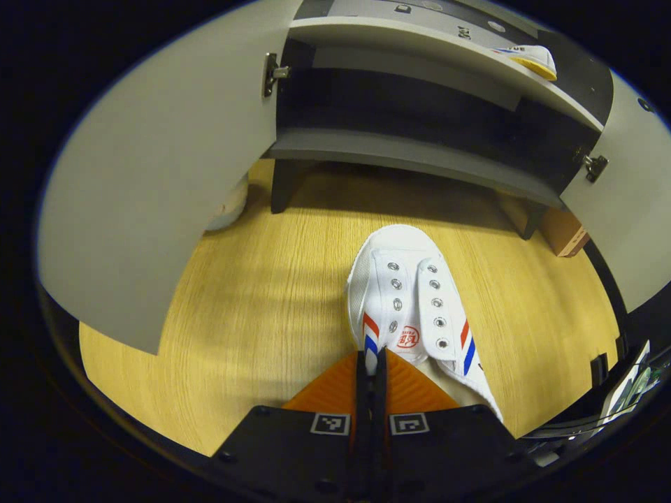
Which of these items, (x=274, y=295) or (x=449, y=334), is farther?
(x=274, y=295)

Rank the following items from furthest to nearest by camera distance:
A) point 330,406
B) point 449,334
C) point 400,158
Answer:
point 400,158
point 449,334
point 330,406

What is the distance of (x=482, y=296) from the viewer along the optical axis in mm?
247

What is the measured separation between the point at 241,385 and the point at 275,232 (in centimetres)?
22.2

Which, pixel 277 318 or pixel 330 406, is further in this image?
pixel 277 318

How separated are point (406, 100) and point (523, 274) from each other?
410mm

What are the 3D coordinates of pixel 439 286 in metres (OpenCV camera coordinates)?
(0.074, 0.029, 0.145)

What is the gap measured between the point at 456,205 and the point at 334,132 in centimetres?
26.2

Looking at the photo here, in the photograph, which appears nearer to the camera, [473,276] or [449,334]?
[449,334]

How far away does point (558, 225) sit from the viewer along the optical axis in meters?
0.30

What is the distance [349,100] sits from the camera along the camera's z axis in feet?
1.05

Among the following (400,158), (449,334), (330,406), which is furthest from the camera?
(400,158)

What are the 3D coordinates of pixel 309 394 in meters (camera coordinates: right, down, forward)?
(-0.014, 0.072, 0.081)

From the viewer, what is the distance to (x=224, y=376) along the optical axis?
181mm

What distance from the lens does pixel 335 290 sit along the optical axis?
0.25 metres

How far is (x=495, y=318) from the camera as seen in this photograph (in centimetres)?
22.6

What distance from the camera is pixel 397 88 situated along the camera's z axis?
0.29 m

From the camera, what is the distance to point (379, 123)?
0.938ft

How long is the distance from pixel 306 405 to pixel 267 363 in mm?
149

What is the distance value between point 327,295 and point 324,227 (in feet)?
0.37

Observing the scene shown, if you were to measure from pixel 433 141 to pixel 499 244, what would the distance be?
22.4cm

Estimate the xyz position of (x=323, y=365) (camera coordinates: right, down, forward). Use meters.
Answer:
(-0.016, 0.130, 0.199)

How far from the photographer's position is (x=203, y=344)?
201 millimetres
